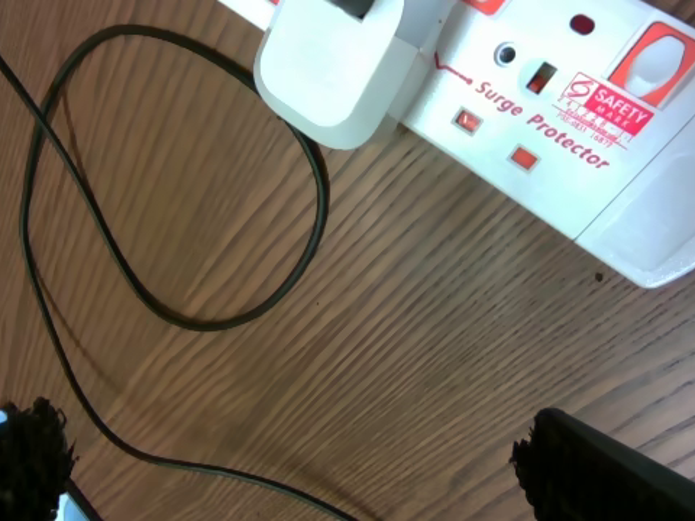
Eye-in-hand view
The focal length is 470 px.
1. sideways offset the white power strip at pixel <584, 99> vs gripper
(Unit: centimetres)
Probably 8.3 cm to the right.
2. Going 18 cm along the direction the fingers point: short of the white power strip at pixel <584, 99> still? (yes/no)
no
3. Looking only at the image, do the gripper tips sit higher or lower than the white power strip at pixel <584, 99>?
In the image, the gripper tips appear lower than the white power strip at pixel <584, 99>.
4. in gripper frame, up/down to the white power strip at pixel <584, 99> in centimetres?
Nudge it 5.7 cm up.
